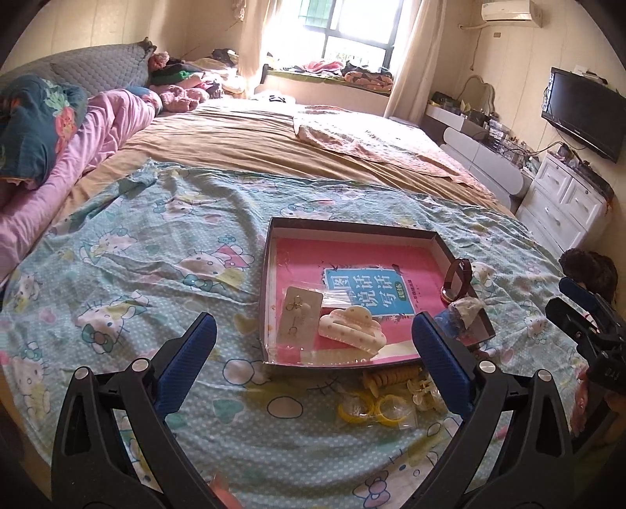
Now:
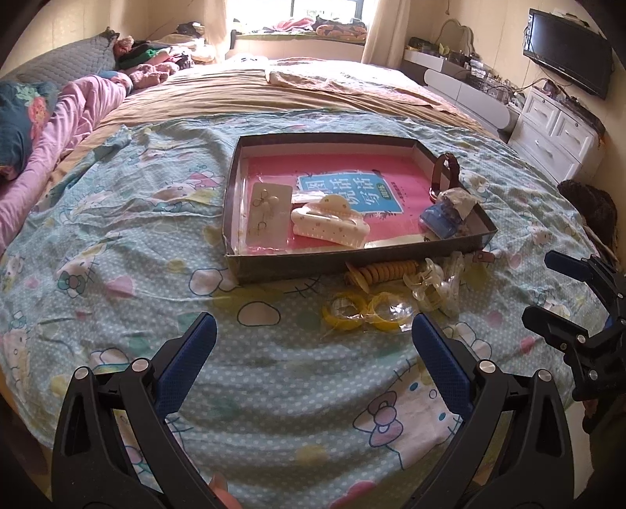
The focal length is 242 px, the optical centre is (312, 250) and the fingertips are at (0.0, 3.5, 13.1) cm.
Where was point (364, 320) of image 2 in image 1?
[371, 419]
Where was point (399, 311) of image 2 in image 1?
[400, 412]
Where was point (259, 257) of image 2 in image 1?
[293, 367]
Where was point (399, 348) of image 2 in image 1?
[395, 439]
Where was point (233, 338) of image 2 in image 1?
[264, 427]
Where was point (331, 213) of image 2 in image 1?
[355, 323]
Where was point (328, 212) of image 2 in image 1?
[352, 321]
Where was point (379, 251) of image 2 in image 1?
[390, 364]
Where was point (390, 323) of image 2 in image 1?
[391, 422]
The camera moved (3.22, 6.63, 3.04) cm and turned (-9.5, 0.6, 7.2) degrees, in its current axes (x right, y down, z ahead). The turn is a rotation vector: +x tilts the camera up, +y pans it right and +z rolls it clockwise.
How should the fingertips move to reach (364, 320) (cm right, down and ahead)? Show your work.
Match in image 1: (371, 419)
Lens distortion: too large to triangulate
Depth ≈ 18.1 cm
Right of the camera ≈ 4.1 cm
Down from the camera ≈ 5.6 cm
Offset = (right, down, depth) − fingertips = (4.1, 5.6, 18.1) − (0.0, 3.5, 13.1) = (4.1, 2.1, 5.0) cm
Between the fingers? no
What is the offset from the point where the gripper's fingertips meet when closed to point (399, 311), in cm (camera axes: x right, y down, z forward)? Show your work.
Match in image 1: (400, 412)
Lens distortion: too large to triangulate
Depth ≈ 18.6 cm
Right of the camera ≈ 7.1 cm
Down from the camera ≈ 5.1 cm
Offset = (right, down, depth) − fingertips = (7.1, 5.1, 18.6) − (0.0, 3.5, 13.1) = (7.1, 1.6, 5.5) cm
Between the fingers? no
